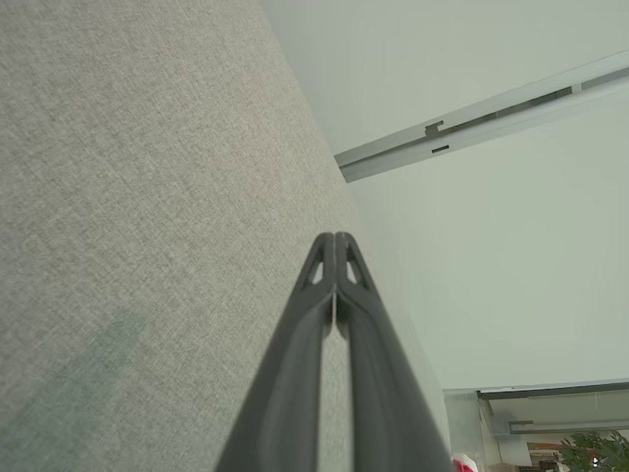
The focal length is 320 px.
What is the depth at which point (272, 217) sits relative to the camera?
250 millimetres

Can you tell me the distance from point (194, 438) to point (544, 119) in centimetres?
71.8

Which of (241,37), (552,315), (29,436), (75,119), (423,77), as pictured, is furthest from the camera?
(552,315)

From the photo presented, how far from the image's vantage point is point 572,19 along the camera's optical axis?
1.553 feet

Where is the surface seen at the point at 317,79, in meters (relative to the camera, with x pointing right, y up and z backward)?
(0.007, 0.310, -0.621)

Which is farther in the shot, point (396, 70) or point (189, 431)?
point (396, 70)

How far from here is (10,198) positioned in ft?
0.373

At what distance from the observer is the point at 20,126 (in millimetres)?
120

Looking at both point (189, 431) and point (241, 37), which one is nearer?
point (189, 431)

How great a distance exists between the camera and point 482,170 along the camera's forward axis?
2.152 ft

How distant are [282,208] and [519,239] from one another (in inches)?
26.84

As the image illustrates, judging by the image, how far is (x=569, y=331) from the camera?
0.838 m

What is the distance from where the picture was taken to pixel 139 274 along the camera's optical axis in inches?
5.90

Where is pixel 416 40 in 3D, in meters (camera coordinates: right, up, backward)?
(0.181, 0.347, -0.544)

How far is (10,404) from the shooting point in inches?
4.11

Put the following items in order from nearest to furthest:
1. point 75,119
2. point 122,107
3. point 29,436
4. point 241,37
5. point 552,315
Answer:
point 29,436 → point 75,119 → point 122,107 → point 241,37 → point 552,315

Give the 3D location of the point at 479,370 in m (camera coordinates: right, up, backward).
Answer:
(0.542, -0.440, -1.033)

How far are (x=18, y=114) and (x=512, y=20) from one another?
2.156 feet

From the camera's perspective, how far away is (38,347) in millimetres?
113

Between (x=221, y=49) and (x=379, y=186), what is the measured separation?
543 mm

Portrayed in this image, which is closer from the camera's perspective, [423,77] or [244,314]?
[244,314]

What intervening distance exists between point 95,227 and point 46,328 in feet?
0.141

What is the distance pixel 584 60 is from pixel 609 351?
80.9cm
